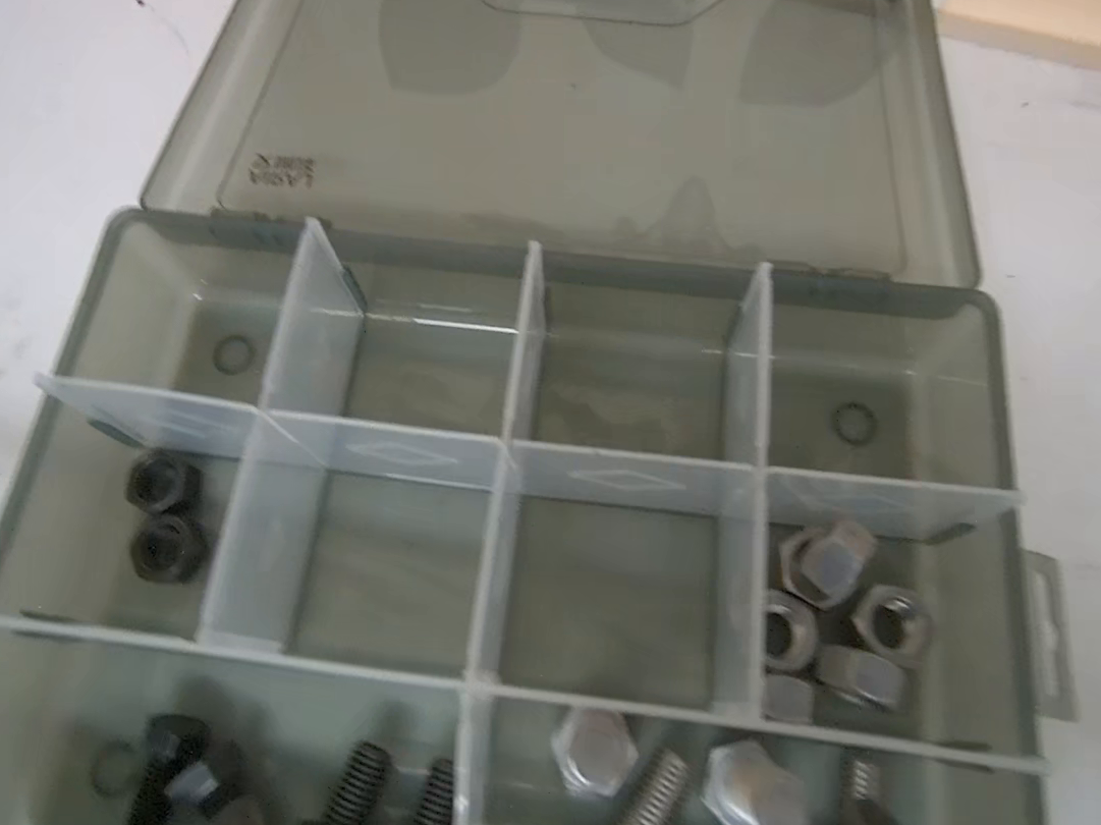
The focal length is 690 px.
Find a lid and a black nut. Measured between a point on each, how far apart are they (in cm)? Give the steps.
Lid: at (486, 72), depth ≈ 31.4 cm
Black nut: at (167, 484), depth ≈ 24.4 cm
Offset across the image ≈ 20.4 cm
Depth offset = 31.4 - 24.4 = 7.0 cm
Total distance = √(offset across the image² + depth offset²) = √(20.4² + 7.0²) = 21.6 cm
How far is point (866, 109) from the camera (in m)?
0.299
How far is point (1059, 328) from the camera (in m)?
0.266
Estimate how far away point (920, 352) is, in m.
0.249
